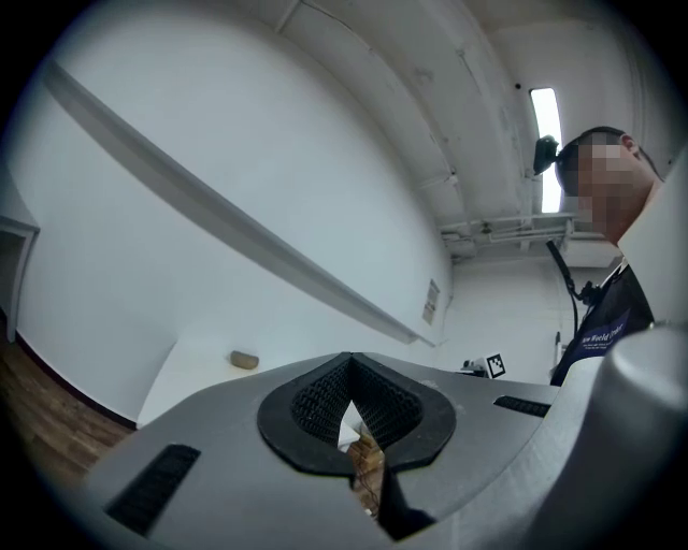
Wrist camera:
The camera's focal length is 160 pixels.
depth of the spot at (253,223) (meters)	0.84
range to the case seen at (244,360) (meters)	0.78
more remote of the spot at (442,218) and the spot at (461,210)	spot at (442,218)
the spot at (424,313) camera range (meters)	2.02
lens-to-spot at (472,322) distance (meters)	2.22
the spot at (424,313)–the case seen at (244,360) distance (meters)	2.04
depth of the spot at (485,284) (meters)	2.35
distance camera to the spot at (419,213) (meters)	1.99
